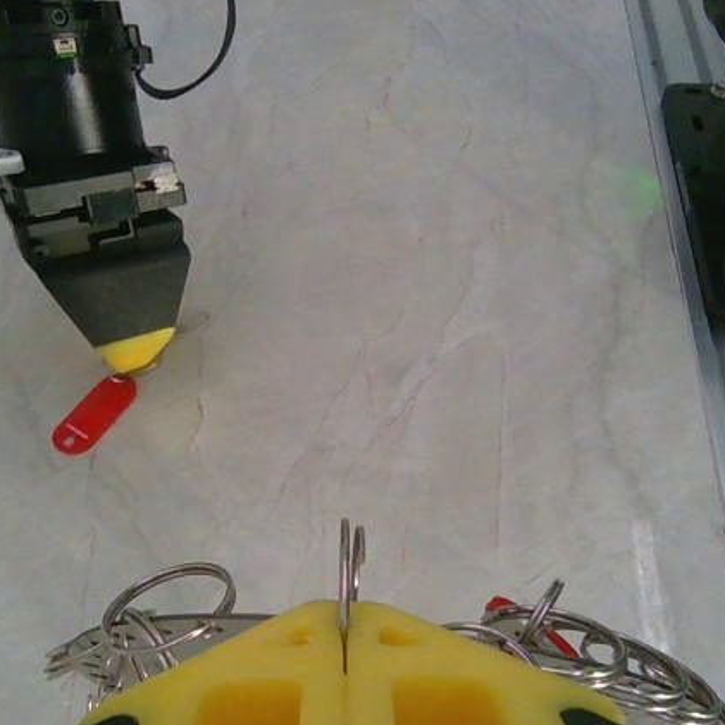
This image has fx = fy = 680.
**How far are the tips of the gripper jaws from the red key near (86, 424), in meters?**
0.26

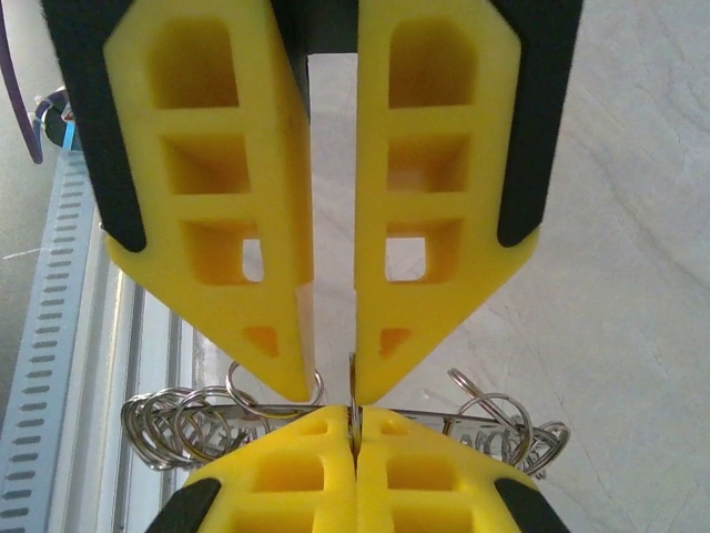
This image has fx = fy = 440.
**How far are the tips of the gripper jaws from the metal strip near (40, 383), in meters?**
0.31

